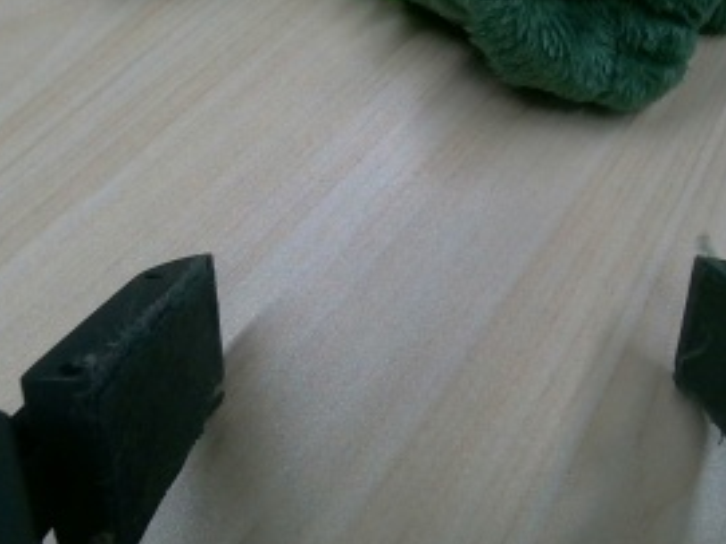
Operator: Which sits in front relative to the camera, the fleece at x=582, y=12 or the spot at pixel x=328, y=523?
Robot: spot at pixel x=328, y=523
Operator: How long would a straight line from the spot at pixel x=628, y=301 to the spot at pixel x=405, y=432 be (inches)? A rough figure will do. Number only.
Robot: 2
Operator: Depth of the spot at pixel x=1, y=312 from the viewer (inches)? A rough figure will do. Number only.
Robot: 4
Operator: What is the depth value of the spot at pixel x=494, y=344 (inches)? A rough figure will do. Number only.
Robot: 4
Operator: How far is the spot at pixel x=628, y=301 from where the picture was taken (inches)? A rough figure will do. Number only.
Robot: 4
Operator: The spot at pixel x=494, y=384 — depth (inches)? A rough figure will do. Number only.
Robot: 4
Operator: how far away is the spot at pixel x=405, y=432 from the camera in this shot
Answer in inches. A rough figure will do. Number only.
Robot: 4
